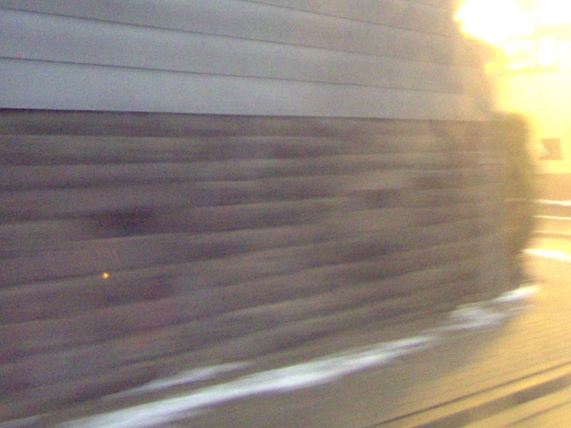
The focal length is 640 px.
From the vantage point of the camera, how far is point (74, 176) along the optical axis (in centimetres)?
389

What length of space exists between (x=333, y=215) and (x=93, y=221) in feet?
6.89

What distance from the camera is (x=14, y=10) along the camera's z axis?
3571 millimetres

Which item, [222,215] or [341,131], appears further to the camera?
[341,131]

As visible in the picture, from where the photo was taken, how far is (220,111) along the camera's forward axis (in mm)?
4603

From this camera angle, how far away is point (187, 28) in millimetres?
4347

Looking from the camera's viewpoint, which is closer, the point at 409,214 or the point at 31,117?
the point at 31,117

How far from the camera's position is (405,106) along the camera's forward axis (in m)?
6.03

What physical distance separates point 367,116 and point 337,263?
1281 mm

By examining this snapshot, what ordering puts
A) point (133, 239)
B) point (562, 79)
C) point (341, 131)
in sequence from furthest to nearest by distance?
point (562, 79) → point (341, 131) → point (133, 239)

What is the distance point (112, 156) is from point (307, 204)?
1.76m

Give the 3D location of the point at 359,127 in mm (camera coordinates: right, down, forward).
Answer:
(651, -743, 5667)

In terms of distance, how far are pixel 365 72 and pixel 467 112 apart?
1640 millimetres

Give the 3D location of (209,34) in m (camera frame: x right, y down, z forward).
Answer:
(-0.54, -1.23, 4.49)

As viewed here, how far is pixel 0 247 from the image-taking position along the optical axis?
142 inches

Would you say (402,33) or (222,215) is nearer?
(222,215)

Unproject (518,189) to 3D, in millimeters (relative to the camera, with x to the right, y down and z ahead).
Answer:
(2765, -291, 7751)

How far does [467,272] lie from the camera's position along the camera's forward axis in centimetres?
685

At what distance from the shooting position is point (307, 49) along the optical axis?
516cm

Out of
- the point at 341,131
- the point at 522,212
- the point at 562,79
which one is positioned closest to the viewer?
the point at 341,131

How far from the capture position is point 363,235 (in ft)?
18.6

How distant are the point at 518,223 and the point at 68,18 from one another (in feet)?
19.0

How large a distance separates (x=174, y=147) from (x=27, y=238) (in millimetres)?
1132
